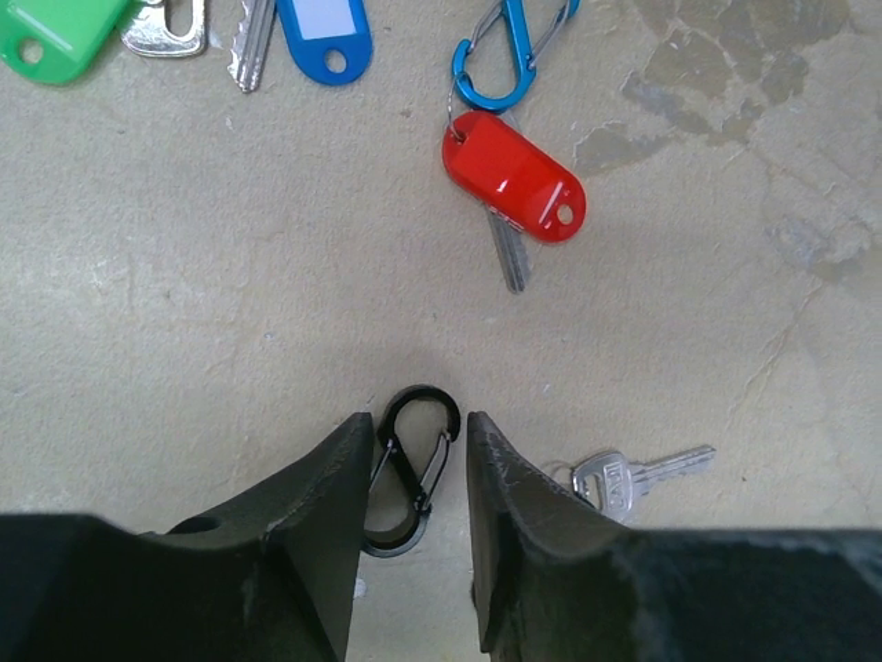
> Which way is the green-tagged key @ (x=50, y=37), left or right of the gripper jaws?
Left
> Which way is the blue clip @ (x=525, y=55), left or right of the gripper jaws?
Right
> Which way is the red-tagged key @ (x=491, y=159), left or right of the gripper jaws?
Right
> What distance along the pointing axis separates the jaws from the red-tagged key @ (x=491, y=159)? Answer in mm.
56 millimeters
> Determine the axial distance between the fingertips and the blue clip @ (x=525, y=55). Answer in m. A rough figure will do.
0.08 meters
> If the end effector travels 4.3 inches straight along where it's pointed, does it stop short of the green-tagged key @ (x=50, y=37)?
No
